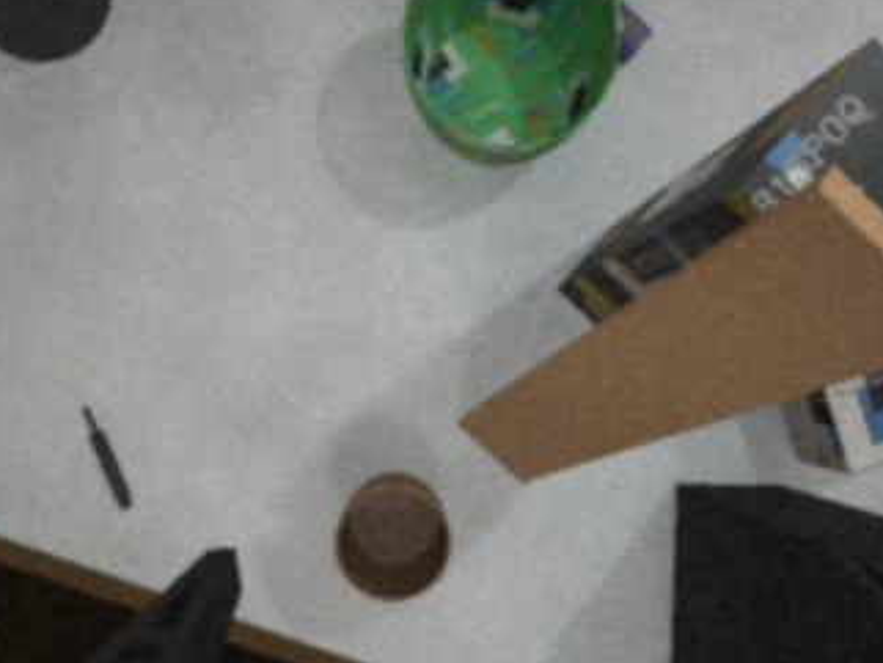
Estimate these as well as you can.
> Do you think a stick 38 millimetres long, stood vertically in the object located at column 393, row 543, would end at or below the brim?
yes
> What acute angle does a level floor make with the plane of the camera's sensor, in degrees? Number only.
4
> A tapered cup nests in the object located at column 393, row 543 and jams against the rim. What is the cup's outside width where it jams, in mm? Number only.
50
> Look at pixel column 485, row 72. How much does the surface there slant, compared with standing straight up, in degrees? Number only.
90
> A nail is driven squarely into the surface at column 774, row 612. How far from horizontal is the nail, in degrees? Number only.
0
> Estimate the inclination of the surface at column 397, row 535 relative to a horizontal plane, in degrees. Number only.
0
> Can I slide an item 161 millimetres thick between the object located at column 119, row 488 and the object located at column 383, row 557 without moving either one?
no
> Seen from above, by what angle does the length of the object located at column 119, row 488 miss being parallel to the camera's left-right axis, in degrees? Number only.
69
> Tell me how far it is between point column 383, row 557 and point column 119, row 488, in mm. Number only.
137
